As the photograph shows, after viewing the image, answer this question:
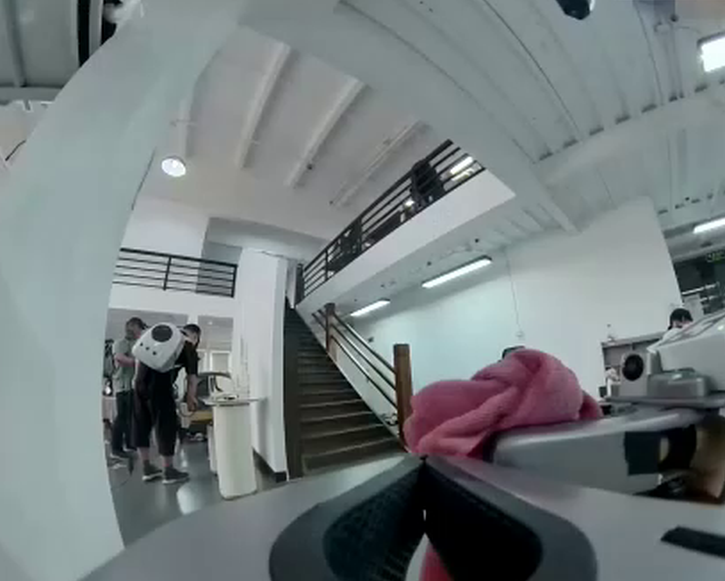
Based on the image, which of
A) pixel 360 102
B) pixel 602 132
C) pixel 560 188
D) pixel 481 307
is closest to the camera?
pixel 602 132

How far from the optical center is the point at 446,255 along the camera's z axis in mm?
3739

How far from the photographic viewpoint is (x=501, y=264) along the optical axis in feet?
11.430

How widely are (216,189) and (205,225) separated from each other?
0.984m

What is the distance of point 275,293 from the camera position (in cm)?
255.4

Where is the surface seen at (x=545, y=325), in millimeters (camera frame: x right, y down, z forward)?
(2226, 375, 2777)

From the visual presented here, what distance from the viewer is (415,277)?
14.801 ft

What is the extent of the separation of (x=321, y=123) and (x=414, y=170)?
3.323 metres

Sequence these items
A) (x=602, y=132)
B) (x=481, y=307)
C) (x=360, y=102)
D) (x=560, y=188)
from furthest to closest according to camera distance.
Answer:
1. (x=360, y=102)
2. (x=481, y=307)
3. (x=560, y=188)
4. (x=602, y=132)

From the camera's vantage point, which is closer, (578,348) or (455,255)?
(578,348)

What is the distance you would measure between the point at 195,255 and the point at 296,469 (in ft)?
19.068

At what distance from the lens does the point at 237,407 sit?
6.209ft

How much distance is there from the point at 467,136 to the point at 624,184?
1.893 meters

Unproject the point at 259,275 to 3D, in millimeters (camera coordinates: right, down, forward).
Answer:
(-1241, -196, 3278)

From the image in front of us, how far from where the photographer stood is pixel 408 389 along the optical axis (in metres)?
2.963

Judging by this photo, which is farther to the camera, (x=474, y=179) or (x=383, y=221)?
(x=383, y=221)

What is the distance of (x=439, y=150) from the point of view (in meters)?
3.292

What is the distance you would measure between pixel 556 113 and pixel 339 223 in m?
7.226

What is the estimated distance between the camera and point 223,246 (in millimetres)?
7611

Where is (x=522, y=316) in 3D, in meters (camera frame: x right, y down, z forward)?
(2.069, 0.293, 3.081)

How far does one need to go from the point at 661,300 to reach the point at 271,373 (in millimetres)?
3874

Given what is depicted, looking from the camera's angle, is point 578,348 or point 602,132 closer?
point 602,132

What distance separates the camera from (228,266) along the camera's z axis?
6.523 meters
